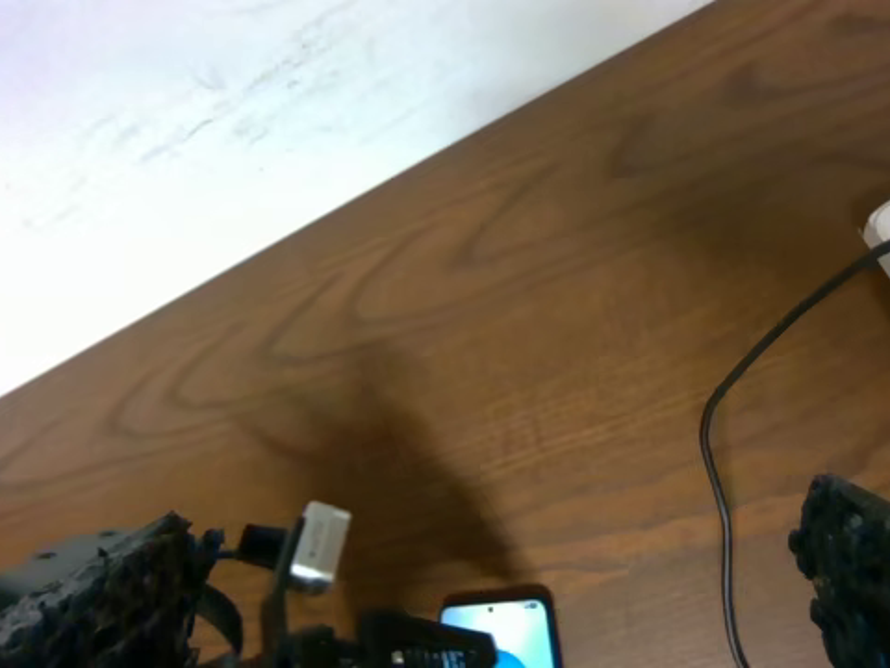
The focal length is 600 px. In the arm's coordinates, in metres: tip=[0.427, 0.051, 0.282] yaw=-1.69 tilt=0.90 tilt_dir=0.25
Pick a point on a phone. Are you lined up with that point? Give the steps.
Phone: pixel (510, 613)
Going straight down, the gripper lands at: (688, 571)
Offset right in the image ≈ -0.105 m
Offset up in the image ≈ -0.025 m
Image right, in the arm's axes = (cos(yaw), sin(yaw)) = (cos(-1.69), sin(-1.69)) = (-0.119, -0.993)
Image up, in the arm's axes = (-sin(yaw), cos(yaw)) = (0.993, -0.119)
Move = offset right * image right + offset up * image up = -0.105 * (-0.119, -0.993) + (-0.025) * (0.993, -0.119) = (-0.012, 0.107) m
Goal = tip + move = (0.427, 0.051) + (-0.012, 0.107) = (0.415, 0.158) m
Distance to move = sqrt((-0.012)^2 + 0.107^2) = 0.108 m
Lined up (within 0.02 m)? 0.108 >= 0.02, so no
